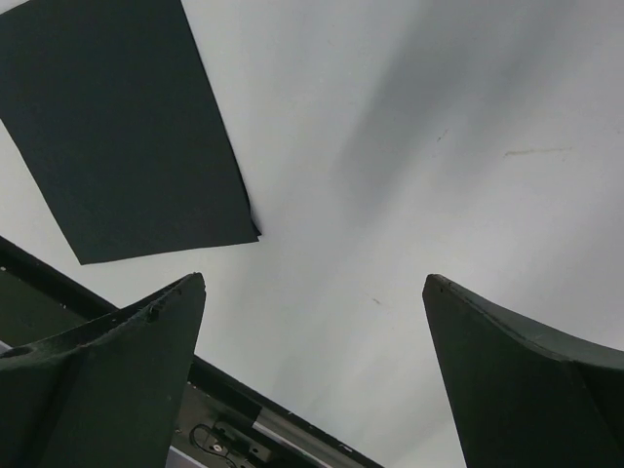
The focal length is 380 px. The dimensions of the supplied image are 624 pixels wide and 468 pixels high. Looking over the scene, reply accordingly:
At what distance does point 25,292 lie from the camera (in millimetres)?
405

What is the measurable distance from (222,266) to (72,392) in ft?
0.801

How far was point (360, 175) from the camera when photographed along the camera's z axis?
246 mm

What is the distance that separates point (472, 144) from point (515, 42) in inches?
2.15

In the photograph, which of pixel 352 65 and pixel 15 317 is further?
pixel 15 317

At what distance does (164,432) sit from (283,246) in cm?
18.4

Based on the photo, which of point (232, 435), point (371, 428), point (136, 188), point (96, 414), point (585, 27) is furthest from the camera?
point (232, 435)

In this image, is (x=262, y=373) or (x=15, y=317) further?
(x=15, y=317)

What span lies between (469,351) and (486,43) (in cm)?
16.6

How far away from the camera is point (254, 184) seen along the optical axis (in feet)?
0.887

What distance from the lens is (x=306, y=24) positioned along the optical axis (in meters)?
0.216

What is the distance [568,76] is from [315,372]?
0.280m

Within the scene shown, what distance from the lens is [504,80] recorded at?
7.91 inches

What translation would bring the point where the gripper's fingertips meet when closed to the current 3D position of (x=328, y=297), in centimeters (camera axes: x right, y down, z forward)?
(1.0, 3.1, 14.6)

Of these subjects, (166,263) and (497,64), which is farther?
(166,263)

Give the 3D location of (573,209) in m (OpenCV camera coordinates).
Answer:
(0.149, -0.016, 0.218)

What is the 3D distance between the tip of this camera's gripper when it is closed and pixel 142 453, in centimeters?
7.9

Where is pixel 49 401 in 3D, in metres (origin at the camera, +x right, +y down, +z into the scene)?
(-0.046, 0.028, 0.064)

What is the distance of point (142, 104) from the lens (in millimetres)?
267

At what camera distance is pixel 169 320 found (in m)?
0.114

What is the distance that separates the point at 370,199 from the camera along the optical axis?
25.1 cm

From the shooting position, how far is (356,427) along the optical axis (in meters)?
0.353

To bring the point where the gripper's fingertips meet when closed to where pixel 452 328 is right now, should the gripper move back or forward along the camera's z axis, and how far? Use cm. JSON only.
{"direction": "back", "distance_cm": 3.0}

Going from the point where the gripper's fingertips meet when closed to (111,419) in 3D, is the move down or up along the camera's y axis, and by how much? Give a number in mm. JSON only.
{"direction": "down", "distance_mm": 24}

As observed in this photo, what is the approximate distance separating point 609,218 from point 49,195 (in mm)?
421

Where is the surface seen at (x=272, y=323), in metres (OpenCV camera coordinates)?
(-0.037, 0.074, 0.324)

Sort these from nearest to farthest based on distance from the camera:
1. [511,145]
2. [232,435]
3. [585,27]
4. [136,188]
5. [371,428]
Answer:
[585,27] < [511,145] < [136,188] < [371,428] < [232,435]
